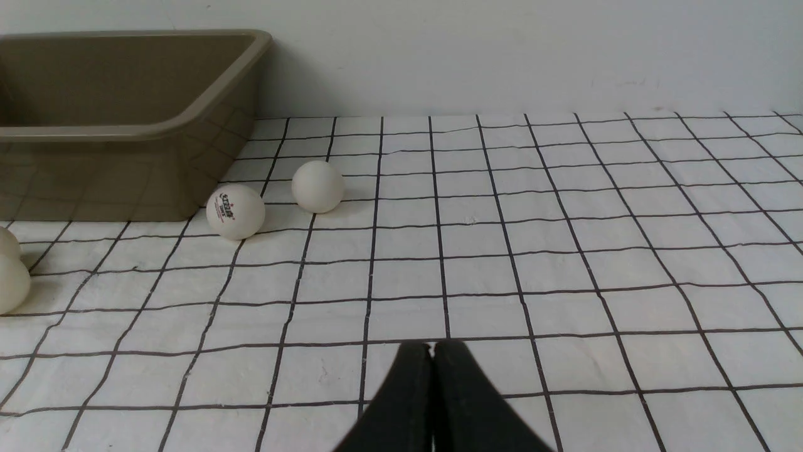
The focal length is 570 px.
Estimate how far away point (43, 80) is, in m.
0.564
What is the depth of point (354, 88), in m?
0.573
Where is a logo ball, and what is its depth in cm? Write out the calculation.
Pixel: (236, 211)
Edge pixels: (206, 205), (264, 218)
Apparent size = √((264 − 206)² + (218 − 205)²) = 59 px
Real size ≈ 4.0 cm
Distance = focal length × real size / apparent size = 570 × 4.0 / 59 = 38.6 cm
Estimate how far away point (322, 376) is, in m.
0.304
